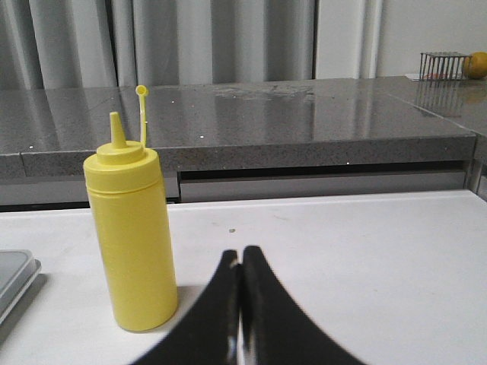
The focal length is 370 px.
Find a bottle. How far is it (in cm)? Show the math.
Position in the image: (131, 232)
Edge pixels: (112, 112), (151, 329)
Apparent size = √((151 − 112)² + (329 − 112)²) = 220 px
Physical size ≈ 20.3 cm
Depth = focal length × physical size / apparent size = 370 × 20.3 / 220 = 34.1 cm
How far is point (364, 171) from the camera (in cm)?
60.6
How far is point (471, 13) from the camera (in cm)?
106.9
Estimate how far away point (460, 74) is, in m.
1.042
